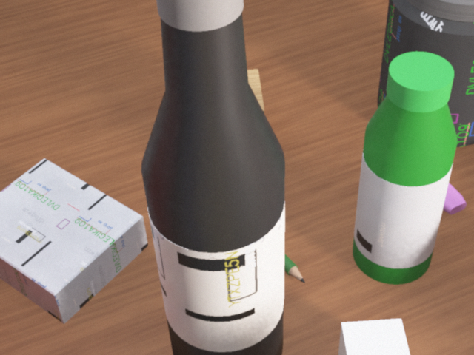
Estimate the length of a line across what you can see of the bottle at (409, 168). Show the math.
True size ≈ 4.5 cm
Endpoints: (362, 159), (449, 176)
Size in the image = √((449 − 362)² + (176 − 159)²) = 89 px
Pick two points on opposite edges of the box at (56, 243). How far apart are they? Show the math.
True size ≈ 7.4 cm
Endpoints: (20, 293), (96, 188)
Size in the image = √((96 − 20)² + (293 − 188)²) = 130 px
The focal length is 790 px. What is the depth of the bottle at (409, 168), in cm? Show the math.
Depth = focal length × true size / size in the image = 790 × 4.5 / 89 = 39.9 cm
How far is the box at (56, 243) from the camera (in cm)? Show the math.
Depth = focal length × true size / size in the image = 790 × 7.4 / 130 = 45.0 cm
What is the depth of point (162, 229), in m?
0.33
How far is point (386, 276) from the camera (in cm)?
44.9
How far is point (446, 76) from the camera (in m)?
0.37
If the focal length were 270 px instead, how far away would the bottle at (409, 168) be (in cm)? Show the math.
Depth = focal length × true size / size in the image = 270 × 4.5 / 89 = 13.7 cm
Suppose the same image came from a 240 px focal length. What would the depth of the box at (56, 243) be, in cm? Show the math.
Depth = focal length × true size / size in the image = 240 × 7.4 / 130 = 13.7 cm
